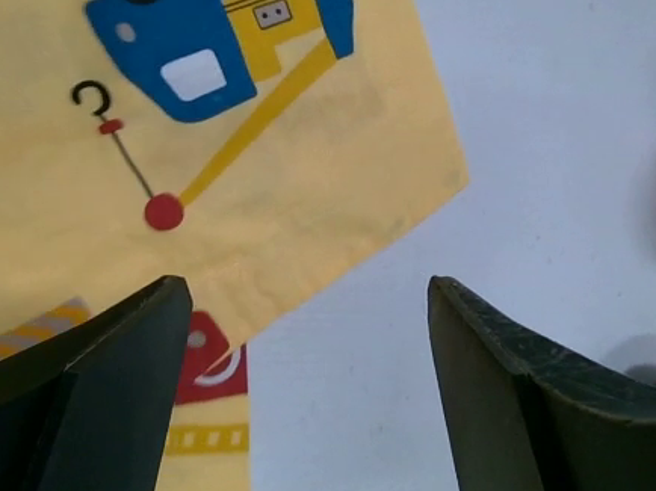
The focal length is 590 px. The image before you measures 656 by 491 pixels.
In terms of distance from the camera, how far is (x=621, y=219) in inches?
15.46

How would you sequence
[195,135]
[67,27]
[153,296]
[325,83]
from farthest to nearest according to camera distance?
[325,83]
[195,135]
[67,27]
[153,296]

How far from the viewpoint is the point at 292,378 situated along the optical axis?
25.8 cm

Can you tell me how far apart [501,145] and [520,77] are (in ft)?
0.132

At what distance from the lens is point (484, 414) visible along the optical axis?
9.9 centimetres

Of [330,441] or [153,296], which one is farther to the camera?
[330,441]

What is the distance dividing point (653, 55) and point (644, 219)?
113 mm

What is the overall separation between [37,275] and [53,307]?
1.2 centimetres

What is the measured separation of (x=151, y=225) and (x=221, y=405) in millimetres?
79

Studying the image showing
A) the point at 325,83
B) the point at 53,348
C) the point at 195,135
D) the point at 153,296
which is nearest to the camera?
the point at 53,348

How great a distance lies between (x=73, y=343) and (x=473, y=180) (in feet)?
0.800

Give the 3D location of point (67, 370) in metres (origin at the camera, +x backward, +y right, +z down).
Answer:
(-0.086, -0.038, 0.018)

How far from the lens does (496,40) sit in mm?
306

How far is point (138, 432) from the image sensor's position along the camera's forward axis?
0.370 feet

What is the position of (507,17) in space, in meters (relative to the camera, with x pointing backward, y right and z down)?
(-0.309, 0.095, -0.122)

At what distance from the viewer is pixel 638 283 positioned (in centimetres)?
41.3

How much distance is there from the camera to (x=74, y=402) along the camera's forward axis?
0.085 meters

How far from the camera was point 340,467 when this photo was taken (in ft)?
0.919

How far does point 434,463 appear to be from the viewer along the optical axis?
0.315 m

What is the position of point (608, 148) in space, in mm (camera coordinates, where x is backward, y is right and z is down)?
(-375, 180, -62)

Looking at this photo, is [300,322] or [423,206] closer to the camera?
[300,322]

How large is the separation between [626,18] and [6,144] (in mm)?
368

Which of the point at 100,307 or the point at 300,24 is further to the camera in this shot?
the point at 300,24
